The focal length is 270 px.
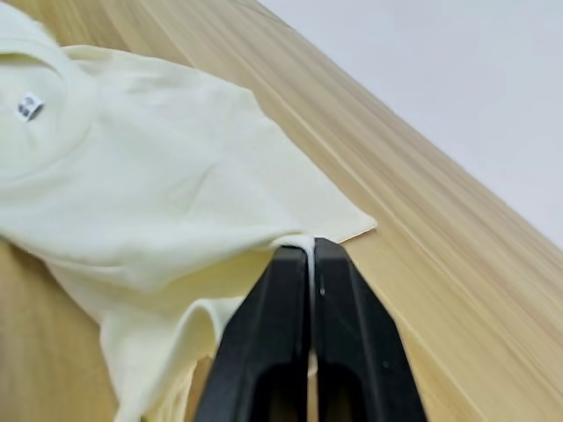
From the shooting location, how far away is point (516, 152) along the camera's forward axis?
43.7cm

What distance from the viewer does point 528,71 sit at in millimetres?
399

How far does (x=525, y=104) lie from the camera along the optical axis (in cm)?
41.4

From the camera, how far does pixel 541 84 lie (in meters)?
0.393
